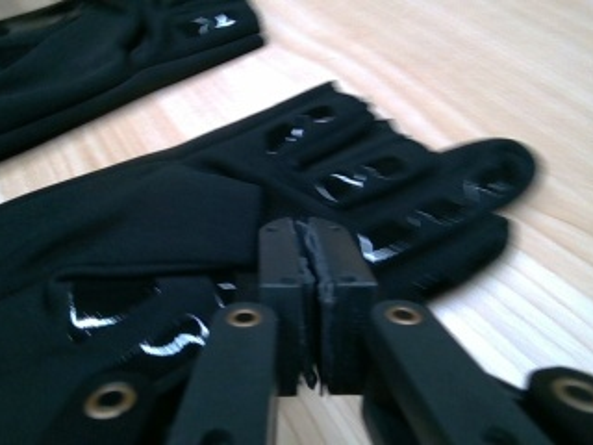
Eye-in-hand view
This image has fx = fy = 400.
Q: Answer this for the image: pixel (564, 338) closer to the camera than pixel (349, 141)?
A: Yes
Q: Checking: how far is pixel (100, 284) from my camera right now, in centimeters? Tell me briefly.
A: It's about 10.6 cm away.
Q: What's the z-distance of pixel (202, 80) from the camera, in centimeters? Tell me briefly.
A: Maybe 18.9 cm.
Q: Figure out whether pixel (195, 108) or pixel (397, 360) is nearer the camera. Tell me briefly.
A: Pixel (397, 360).
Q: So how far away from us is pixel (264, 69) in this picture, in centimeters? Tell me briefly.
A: 19.3 cm, roughly.
